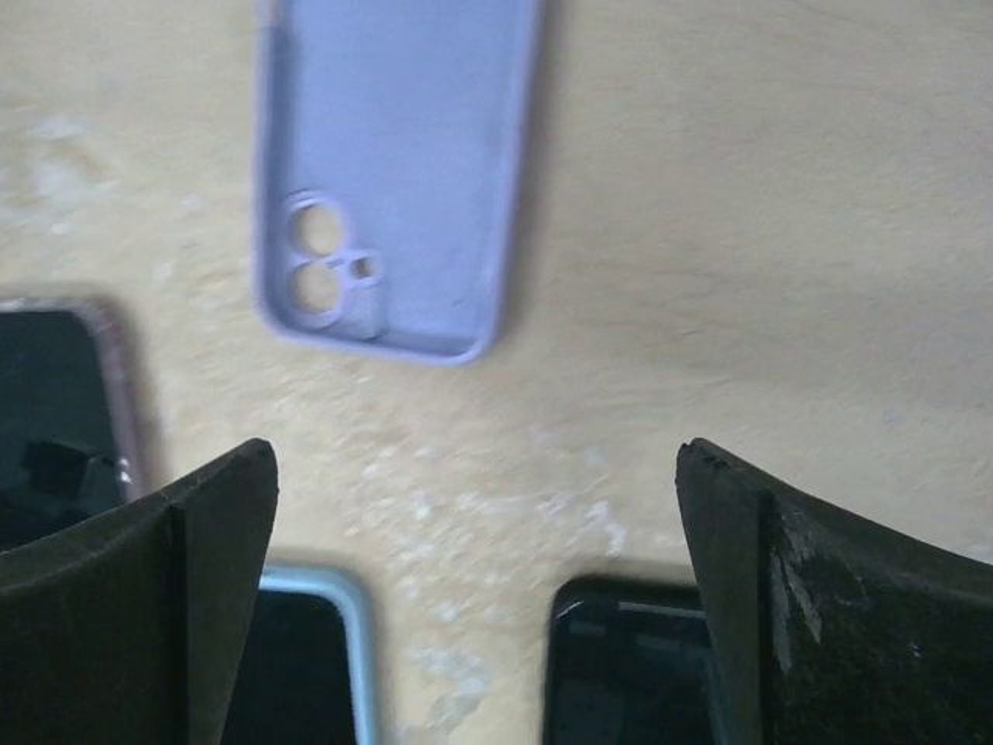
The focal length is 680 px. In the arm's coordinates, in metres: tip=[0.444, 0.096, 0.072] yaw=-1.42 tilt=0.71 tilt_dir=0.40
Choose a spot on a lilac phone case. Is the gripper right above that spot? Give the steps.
Lilac phone case: pixel (396, 76)
Going straight down, the gripper lands at: (522, 389)
Error right in the image ≈ -0.036 m
Error up in the image ≈ 0.091 m
Image right, in the arm's axes = (cos(yaw), sin(yaw)) = (cos(-1.42), sin(-1.42)) = (0.150, -0.989)
Image up, in the arm's axes = (-sin(yaw), cos(yaw)) = (0.989, 0.150)
Move = error right · image right + error up · image up = -0.036 · (0.150, -0.989) + 0.091 · (0.989, 0.150) = (0.085, 0.049) m
Target = tip + move = (0.444, 0.096) + (0.085, 0.049) = (0.529, 0.145) m
Distance to move = √(0.085² + 0.049²) = 0.098 m
Lined up (within 0.02 m)? 0.098 ≥ 0.02, so no
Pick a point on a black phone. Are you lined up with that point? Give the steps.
Black phone: pixel (30, 353)
Going straight down, the gripper lands at: (522, 389)
Error right in the image ≈ -0.168 m
Error up in the image ≈ 0.008 m
Image right, in the arm's axes = (cos(yaw), sin(yaw)) = (cos(-1.42), sin(-1.42)) = (0.150, -0.989)
Image up, in the arm's axes = (-sin(yaw), cos(yaw)) = (0.989, 0.150)
Move = error right · image right + error up · image up = -0.168 · (0.150, -0.989) + 0.008 · (0.989, 0.150) = (-0.017, 0.167) m
Target = tip + move = (0.444, 0.096) + (-0.017, 0.167) = (0.427, 0.263) m
Distance to move = √((-0.017)² + 0.167²) = 0.168 m
Lined up (within 0.02 m)? 0.168 ≥ 0.02, so no
